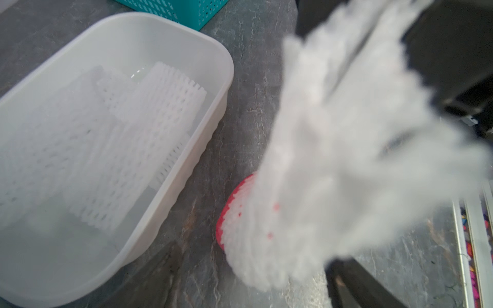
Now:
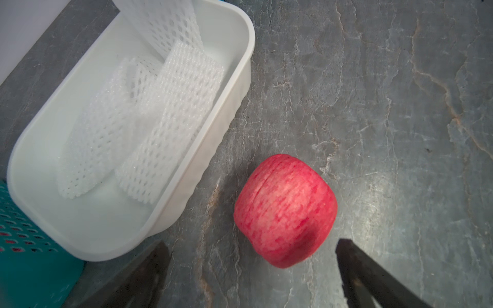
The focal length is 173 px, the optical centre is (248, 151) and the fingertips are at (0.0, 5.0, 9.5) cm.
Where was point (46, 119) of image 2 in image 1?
out of view
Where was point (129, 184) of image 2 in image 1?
[84, 207]
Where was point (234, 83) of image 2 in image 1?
[216, 107]
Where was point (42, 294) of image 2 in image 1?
out of view
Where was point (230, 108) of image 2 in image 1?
[210, 129]
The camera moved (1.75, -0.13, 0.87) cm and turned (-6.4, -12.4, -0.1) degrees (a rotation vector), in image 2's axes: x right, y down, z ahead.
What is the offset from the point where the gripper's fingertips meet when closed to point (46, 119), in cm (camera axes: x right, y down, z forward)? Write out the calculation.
In image 1: out of view, so can't triangulate
Depth by eye ≈ 17.6 cm
Right of the camera ≈ -20.6 cm
Down from the camera ≈ -3.0 cm
Offset = (right, down, depth) - fingertips = (-20.6, -3.0, 17.6) - (0.0, 5.0, 9.5) = (-20.6, -8.0, 8.1) cm
Would the fingertips close on that exact spot? no
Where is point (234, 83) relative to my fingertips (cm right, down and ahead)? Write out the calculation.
In image 1: (216, 107)
Lens distortion: small
With the camera's turn undone = (216, 107) rotated by (6.4, 12.4, 0.1) degrees = (253, 87)
Disparity in x = 253 - 234 = 19 px
Pixels from centre = 253 - 248 = 5 px
Depth = (focal length * move right - pixels from centre * move ahead) / disparity = (173 * 1.75 - 5 * 0.87) / 19 = (302.75 - 4.35) / 19 = 298.4 / 19 = 15.7 cm
Right of the camera ≈ -1.2 cm
Down from the camera ≈ -5.8 cm
Offset = (right, down, depth) - fingertips = (-1.2, -5.8, 15.7) - (0.0, 5.0, 9.5) = (-1.2, -10.8, 6.2) cm
Would the fingertips close on that exact spot? no
